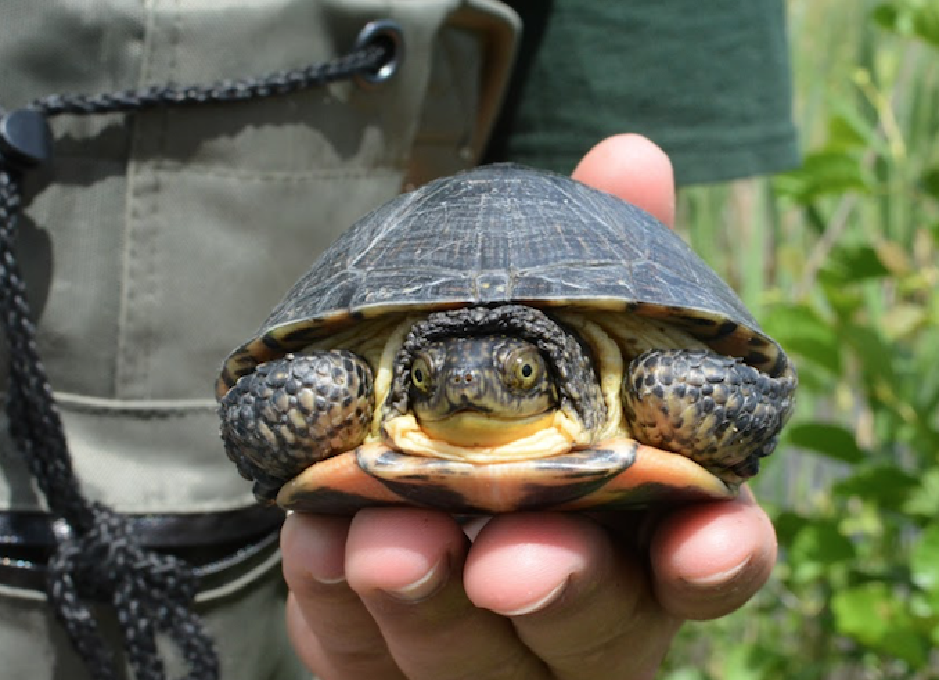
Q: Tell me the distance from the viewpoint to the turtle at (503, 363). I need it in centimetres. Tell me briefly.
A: Roughly 23.8 centimetres from the viewpoint.
